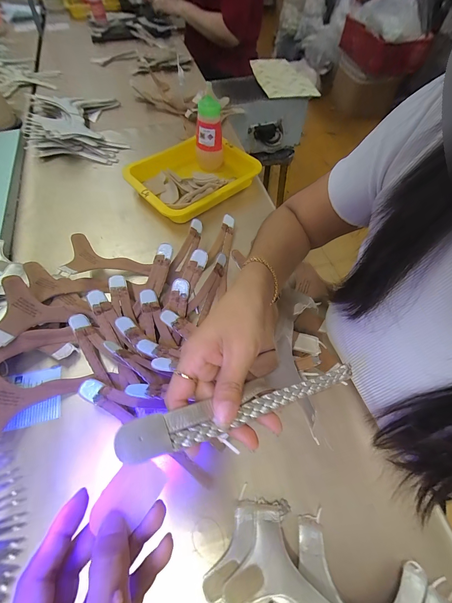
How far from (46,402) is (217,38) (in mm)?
1372

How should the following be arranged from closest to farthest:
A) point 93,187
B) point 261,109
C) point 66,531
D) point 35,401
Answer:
point 66,531
point 35,401
point 93,187
point 261,109

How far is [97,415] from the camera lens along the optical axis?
371 mm

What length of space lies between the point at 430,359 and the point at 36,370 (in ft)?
1.541

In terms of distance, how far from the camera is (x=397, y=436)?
0.237 metres

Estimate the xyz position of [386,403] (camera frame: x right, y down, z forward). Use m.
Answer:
(0.146, 0.092, 0.243)

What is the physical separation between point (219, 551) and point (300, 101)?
112.6 centimetres

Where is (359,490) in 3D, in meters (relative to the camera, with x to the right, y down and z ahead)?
(0.163, 0.231, 0.326)

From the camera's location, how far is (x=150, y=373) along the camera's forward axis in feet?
1.111

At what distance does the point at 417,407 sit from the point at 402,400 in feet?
0.041

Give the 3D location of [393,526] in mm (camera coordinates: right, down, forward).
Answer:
(195, 262, 311)

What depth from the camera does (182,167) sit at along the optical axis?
23.41 inches

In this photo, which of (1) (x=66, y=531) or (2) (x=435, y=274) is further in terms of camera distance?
(2) (x=435, y=274)

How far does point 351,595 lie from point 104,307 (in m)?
0.446

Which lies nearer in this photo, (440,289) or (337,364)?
(440,289)

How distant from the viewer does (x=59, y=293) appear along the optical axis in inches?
16.62

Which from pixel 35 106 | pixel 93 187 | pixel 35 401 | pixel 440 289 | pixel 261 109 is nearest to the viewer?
pixel 440 289

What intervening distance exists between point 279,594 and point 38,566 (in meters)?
0.239

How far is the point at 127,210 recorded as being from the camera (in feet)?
1.815

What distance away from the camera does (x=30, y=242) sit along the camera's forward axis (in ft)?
1.679

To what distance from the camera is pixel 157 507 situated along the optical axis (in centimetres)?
17.9

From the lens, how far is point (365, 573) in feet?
0.948

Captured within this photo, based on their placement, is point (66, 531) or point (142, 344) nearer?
point (66, 531)
